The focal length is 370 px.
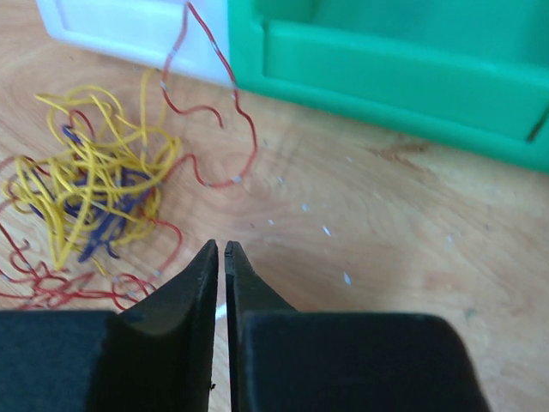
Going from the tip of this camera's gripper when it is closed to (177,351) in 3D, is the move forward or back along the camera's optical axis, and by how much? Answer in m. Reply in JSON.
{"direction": "back", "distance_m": 0.094}

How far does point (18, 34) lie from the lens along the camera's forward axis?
24.5 cm

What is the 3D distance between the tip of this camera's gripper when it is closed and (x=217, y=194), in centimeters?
3.8

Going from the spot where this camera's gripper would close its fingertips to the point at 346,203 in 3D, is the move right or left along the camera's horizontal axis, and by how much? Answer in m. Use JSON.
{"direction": "right", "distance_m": 0.050}

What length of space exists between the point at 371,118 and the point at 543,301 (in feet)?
0.281

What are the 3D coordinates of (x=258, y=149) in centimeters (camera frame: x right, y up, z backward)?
(-0.8, 2.7, -17.5)

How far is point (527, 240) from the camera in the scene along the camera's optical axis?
139 millimetres

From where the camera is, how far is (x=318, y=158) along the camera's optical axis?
16.6cm

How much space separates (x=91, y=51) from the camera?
8.67 inches

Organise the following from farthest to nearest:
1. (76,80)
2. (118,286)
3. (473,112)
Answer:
1. (76,80)
2. (118,286)
3. (473,112)

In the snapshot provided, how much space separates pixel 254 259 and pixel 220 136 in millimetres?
64

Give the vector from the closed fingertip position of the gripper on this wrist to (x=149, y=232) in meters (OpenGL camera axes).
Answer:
(-0.042, 0.005, -0.033)

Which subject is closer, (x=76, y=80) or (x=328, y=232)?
(x=328, y=232)

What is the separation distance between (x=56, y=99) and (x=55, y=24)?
0.052m

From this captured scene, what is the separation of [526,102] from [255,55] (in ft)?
0.290

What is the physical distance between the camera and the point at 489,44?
0.155 meters

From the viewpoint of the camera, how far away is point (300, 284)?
0.157 m

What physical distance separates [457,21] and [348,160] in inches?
2.85

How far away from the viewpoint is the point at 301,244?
0.526 ft

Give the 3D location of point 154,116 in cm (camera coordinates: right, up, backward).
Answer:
(-6.6, 4.9, -19.6)

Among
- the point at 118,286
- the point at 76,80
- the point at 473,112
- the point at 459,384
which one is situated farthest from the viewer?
the point at 76,80

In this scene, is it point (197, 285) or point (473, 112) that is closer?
point (197, 285)

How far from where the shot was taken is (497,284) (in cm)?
13.9

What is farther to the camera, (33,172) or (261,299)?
(33,172)

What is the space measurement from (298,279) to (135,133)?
0.116 m

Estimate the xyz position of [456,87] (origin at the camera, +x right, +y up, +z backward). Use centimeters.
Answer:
(5.6, 3.6, -11.9)

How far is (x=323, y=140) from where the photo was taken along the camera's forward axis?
0.167 meters
